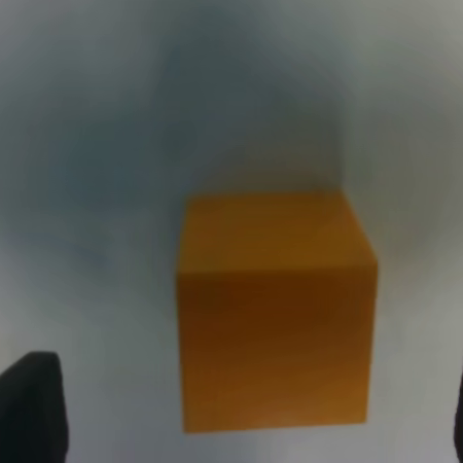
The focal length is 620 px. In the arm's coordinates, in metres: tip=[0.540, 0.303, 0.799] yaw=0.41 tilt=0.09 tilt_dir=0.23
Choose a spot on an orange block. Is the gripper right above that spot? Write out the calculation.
Orange block: pixel (277, 270)
Spot straight below the gripper: (267, 367)
Error right in the picture ≈ 0.002 m
Error up in the picture ≈ 0.022 m
Picture right, in the arm's axes = (cos(yaw), sin(yaw)) = (cos(0.41), sin(0.41)) = (0.917, 0.399)
Picture up, in the arm's axes = (-sin(yaw), cos(yaw)) = (-0.399, 0.917)
Move = error right · picture right + error up · picture up = 0.002 · (0.917, 0.399) + 0.022 · (-0.399, 0.917) = (-0.007, 0.021) m
New position = tip + move = (0.540, 0.303) + (-0.007, 0.021) = (0.533, 0.324) m
Distance to move = √((-0.007)² + 0.021²) = 0.022 m
Lined up (within 0.02 m)? 0.022 ≥ 0.02, so no
